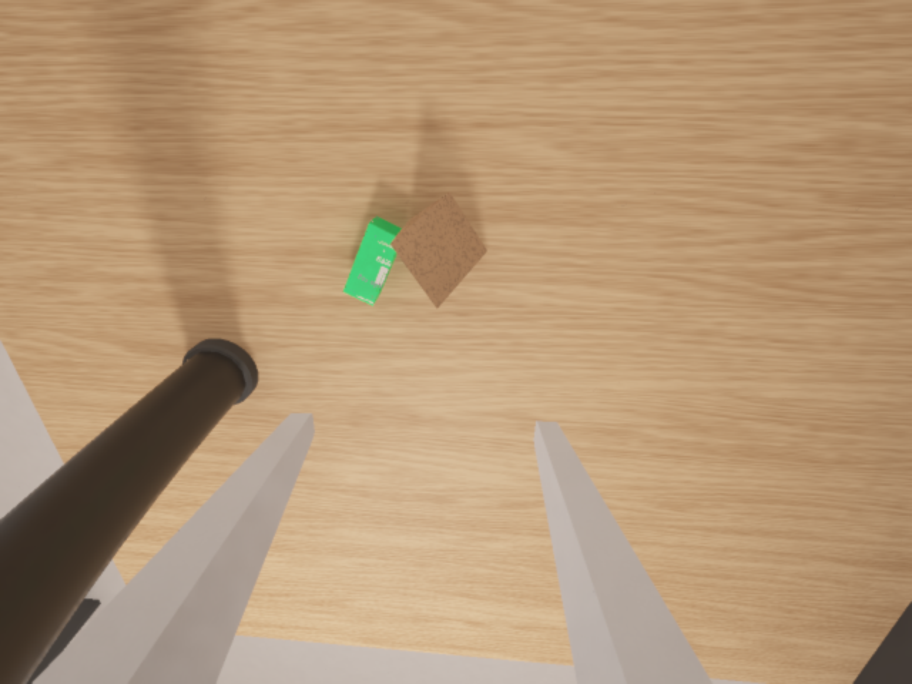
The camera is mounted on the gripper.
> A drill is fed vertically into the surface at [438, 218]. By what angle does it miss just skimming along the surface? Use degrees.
about 29°
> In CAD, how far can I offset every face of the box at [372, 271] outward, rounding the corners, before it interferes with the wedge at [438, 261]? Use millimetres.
about 8mm
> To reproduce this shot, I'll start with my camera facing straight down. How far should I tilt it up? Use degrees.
about 28°
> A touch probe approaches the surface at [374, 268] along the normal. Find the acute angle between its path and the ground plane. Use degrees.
about 90°
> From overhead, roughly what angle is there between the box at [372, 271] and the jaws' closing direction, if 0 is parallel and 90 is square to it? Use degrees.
about 66°
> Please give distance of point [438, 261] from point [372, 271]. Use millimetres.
about 81mm
